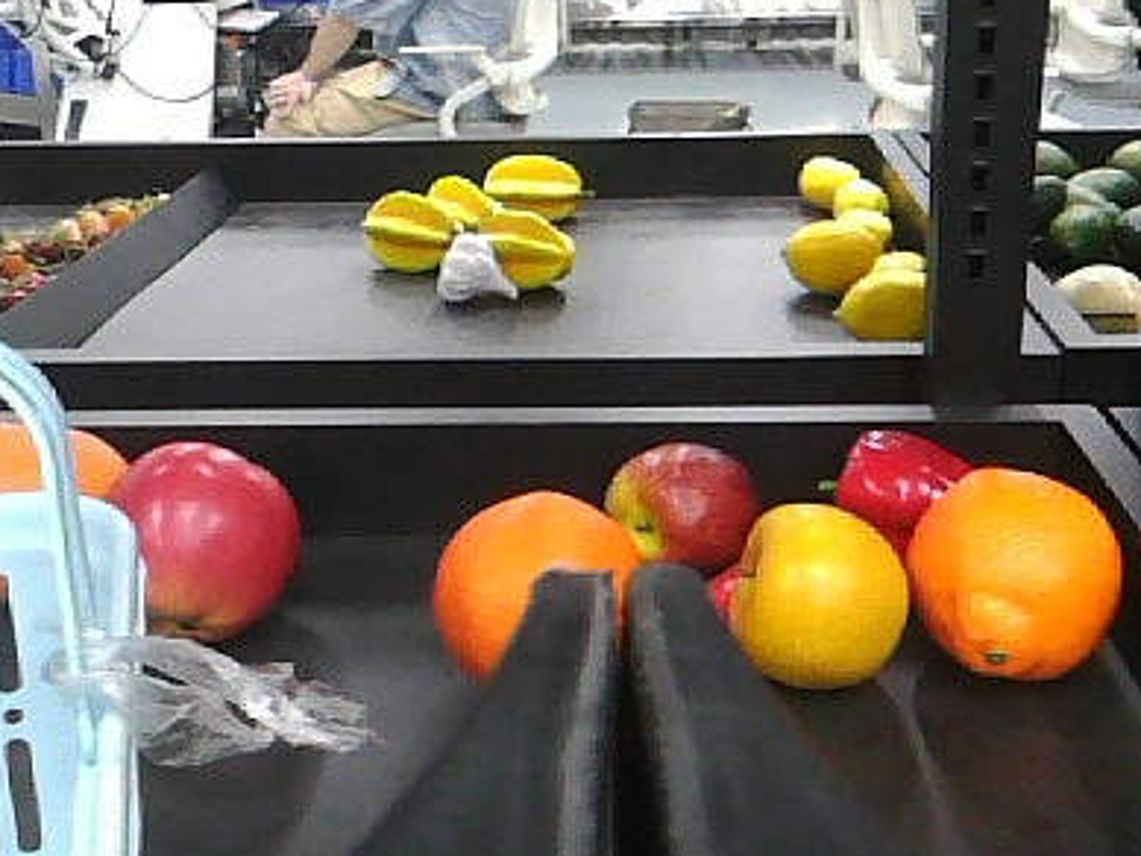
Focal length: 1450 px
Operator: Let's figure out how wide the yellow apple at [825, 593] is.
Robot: About 7.8 cm.
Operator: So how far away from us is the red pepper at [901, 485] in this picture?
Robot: About 74.4 cm.
